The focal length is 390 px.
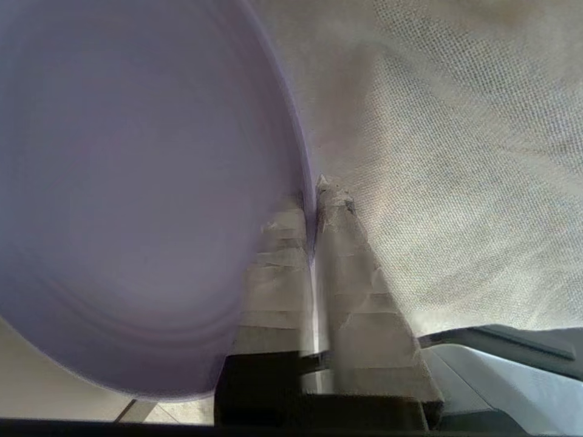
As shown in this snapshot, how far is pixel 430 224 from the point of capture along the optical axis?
0.136 m

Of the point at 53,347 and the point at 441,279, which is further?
the point at 53,347

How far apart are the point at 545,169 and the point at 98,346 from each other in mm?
202

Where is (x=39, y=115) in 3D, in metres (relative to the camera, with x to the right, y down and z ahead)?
(-0.116, -0.048, 0.175)

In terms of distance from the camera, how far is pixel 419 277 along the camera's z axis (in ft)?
0.488

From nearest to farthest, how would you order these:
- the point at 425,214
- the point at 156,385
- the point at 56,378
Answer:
1. the point at 425,214
2. the point at 156,385
3. the point at 56,378

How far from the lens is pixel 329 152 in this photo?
13.5 cm

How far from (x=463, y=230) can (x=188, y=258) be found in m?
0.118

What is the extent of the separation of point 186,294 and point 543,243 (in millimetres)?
148

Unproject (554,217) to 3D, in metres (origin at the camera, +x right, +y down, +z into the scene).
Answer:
(0.081, 0.000, 0.123)

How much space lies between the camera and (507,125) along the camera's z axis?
113 mm

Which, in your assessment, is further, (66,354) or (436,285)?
(66,354)

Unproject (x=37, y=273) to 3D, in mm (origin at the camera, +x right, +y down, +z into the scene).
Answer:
(-132, 29, 198)

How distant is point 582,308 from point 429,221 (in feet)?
0.217

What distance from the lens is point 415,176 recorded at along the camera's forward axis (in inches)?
5.06

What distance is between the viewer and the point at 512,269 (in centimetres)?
13.9

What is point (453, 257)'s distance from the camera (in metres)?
0.141

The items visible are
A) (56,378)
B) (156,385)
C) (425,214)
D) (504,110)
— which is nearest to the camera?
(504,110)

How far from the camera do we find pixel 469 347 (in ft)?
1.308

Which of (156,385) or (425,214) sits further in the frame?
(156,385)

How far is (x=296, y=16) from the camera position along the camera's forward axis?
0.393ft

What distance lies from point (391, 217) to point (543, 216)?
0.151ft

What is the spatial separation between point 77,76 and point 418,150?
0.141 metres
